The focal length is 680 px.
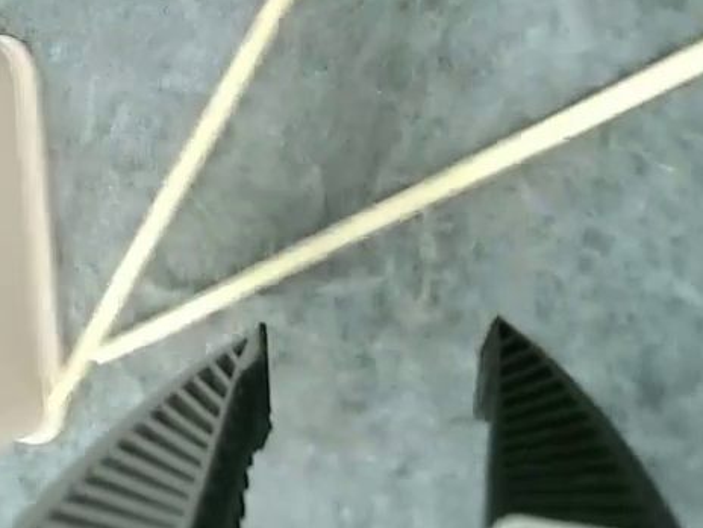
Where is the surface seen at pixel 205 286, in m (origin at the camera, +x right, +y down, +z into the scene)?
(-0.043, 0.007, 0.202)

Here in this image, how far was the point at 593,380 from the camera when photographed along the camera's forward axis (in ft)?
0.52

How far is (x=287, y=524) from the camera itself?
0.660 feet

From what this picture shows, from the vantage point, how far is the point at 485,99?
160 millimetres

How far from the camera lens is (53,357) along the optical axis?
0.761 ft

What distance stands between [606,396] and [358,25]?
10.7 cm

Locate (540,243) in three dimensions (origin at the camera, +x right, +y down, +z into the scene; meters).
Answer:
(0.043, -0.005, 0.159)

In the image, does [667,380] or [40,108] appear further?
[40,108]

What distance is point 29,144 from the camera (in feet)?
0.73

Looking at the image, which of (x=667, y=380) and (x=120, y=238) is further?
(x=120, y=238)

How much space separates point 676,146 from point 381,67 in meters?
0.07

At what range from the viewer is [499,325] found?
4.94 inches

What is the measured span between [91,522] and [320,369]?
110mm

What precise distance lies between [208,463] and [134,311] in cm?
13.3

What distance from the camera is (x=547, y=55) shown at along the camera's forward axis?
153 mm

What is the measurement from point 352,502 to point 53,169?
0.14m

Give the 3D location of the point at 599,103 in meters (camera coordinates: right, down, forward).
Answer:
(0.053, -0.035, 0.149)

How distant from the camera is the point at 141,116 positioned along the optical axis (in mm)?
204

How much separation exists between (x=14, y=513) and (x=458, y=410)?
186mm

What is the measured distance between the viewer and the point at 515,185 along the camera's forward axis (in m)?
0.16
